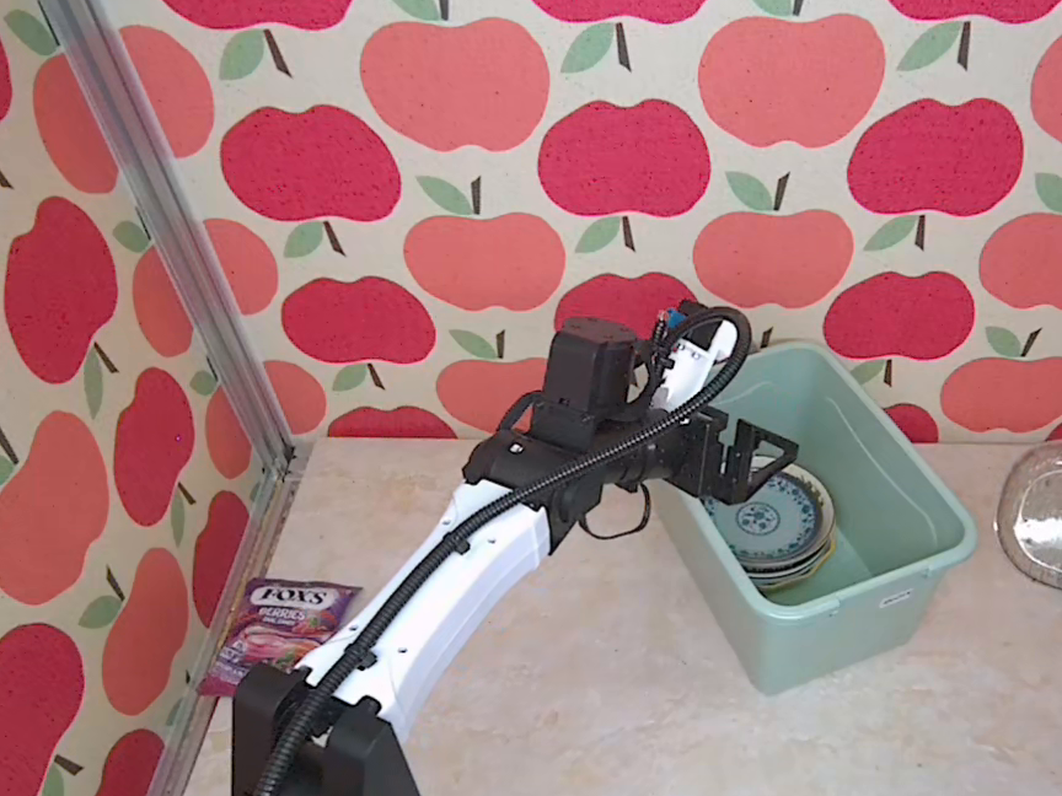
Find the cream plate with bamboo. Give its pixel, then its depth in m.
(814, 566), 1.073 m
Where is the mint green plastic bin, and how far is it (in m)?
(901, 522), 0.987 m
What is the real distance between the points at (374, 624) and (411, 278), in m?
0.68
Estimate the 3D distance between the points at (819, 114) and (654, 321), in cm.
40.3
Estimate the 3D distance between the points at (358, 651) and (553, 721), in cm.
48.8
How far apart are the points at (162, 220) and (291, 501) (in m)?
0.37
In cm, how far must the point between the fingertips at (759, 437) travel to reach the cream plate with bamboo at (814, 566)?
31.5
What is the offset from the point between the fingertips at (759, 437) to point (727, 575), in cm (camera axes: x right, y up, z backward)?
-2.3, -12.5, -6.8
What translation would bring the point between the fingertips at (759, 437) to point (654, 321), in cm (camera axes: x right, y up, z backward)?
-9.2, 7.9, 10.5
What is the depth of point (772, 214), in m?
1.02
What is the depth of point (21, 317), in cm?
77.6
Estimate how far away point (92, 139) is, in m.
0.90
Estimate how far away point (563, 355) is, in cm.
63.0
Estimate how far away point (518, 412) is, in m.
0.66
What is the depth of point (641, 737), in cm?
96.7
